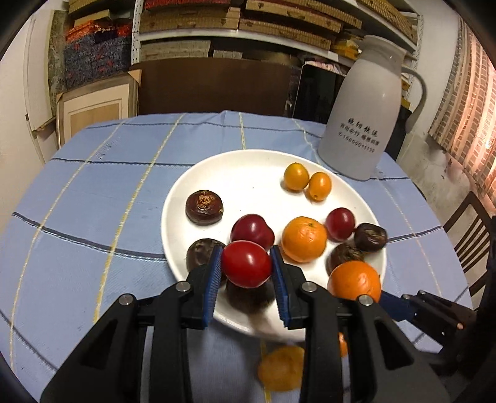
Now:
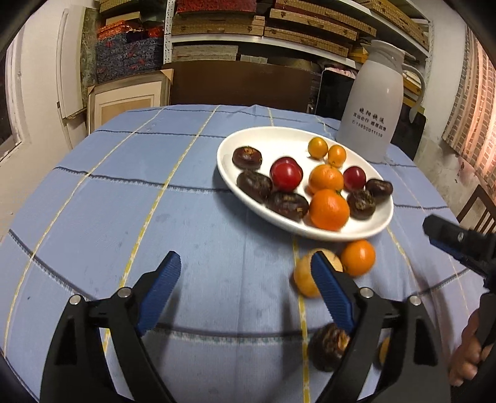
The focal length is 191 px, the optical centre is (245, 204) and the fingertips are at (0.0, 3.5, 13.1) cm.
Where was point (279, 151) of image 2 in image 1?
[248, 183]
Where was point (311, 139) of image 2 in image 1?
[289, 166]
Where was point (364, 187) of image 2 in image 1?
[352, 234]
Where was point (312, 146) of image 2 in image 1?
[290, 176]
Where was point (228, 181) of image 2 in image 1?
[172, 262]
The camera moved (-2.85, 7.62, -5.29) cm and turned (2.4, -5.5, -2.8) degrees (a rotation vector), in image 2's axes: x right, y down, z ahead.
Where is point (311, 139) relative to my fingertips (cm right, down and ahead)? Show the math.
In image 1: (289, 166)
Lens distortion: too large to triangulate
Depth by eye ≈ 30.8 cm
Right of the camera ≈ 11.7 cm
Down from the camera ≈ -11.3 cm
Offset = (right, down, depth) - fingertips = (11.7, -11.3, 30.8) - (0.0, 3.5, 13.1) = (11.7, -14.8, 17.7) cm
Between the fingers? no
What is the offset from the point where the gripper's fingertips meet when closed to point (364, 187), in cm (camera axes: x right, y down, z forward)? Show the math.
In image 1: (352, 234)
Lens distortion: too large to triangulate
Depth by eye ≈ 24.1 cm
Right of the camera ≈ 17.5 cm
Down from the camera ≈ -2.5 cm
Offset = (right, down, depth) - fingertips = (17.5, -2.5, 24.1) - (0.0, 3.5, 13.1) = (17.5, -6.0, 11.0) cm
Between the fingers? no
